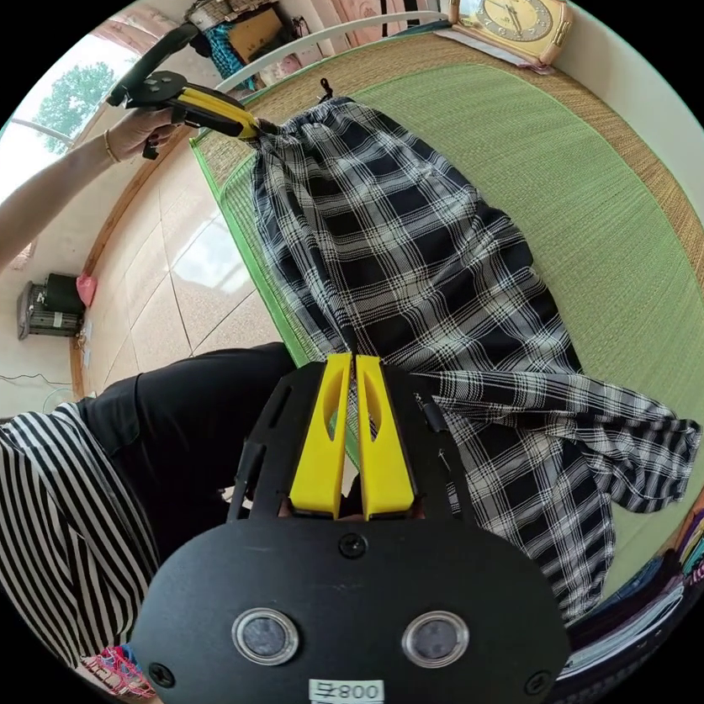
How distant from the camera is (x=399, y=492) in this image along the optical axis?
0.060 metres

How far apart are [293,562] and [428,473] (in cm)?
4.6

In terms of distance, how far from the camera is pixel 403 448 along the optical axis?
0.072 meters

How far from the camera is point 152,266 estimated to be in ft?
4.053

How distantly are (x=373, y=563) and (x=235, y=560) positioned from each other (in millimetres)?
31

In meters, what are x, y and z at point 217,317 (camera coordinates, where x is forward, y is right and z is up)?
(1.022, -0.639, 0.168)

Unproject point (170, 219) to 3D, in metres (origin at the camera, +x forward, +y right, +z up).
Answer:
(1.218, -1.260, 0.935)

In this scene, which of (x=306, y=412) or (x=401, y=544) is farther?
(x=306, y=412)

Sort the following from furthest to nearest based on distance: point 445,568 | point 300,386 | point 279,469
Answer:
point 300,386, point 279,469, point 445,568

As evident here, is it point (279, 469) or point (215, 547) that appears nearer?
point (215, 547)

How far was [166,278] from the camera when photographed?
1.171 m

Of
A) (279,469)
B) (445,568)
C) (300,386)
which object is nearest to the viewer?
(445,568)

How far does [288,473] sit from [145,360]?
5.761 ft

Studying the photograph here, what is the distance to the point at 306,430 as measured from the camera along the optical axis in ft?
0.256

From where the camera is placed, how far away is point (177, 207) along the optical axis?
1.206 m

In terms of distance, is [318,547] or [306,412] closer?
[318,547]

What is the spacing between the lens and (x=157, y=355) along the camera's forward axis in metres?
1.170

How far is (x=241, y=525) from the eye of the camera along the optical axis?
4.5 cm

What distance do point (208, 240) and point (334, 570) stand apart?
144.4 cm

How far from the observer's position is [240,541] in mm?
41

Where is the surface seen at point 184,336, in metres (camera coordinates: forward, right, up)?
(1.093, -0.897, 0.094)

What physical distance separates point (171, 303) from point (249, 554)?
154.5 centimetres

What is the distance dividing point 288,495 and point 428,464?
0.043 meters
